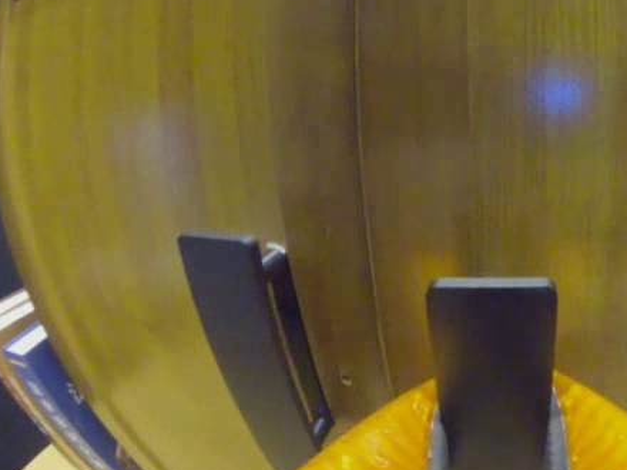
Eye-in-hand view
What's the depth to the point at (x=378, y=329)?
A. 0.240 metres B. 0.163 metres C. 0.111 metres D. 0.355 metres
B.
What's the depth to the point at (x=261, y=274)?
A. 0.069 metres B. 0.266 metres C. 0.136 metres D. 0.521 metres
C.
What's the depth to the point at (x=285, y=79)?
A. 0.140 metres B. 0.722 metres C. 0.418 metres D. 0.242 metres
A.
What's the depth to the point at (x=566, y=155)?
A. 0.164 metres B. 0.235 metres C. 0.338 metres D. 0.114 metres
D.
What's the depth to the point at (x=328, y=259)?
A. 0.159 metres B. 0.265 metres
A.
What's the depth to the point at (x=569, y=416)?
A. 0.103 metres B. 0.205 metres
A.
